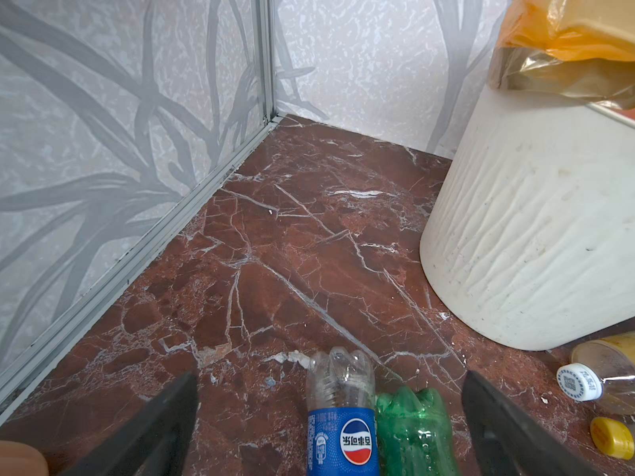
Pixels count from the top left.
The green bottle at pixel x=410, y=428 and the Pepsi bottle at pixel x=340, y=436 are 58 millimetres apart.
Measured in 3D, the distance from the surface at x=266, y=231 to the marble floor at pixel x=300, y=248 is 57 millimetres.
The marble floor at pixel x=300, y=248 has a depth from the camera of 381 millimetres.
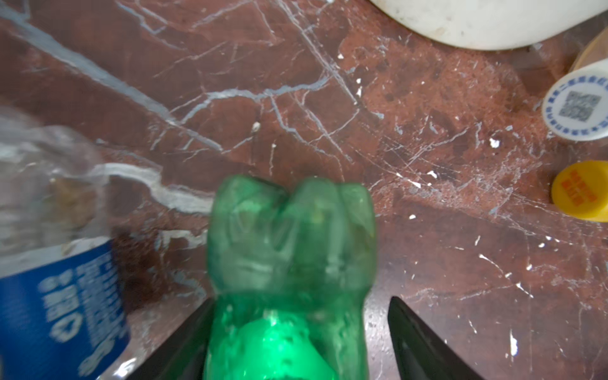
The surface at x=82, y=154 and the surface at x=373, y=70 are 155 millimetres apart.
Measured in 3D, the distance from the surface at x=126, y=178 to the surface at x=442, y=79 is 177 millimetres.
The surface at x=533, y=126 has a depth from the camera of 127 millimetres.
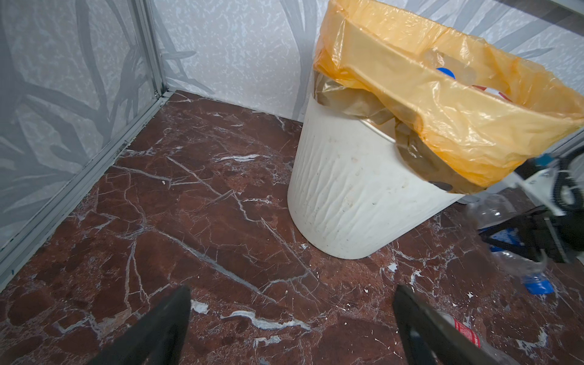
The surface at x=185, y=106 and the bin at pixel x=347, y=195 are 476 millimetres apart.
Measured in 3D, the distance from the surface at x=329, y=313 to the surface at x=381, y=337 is 83 millimetres.
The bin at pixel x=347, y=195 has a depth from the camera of 251 millimetres.
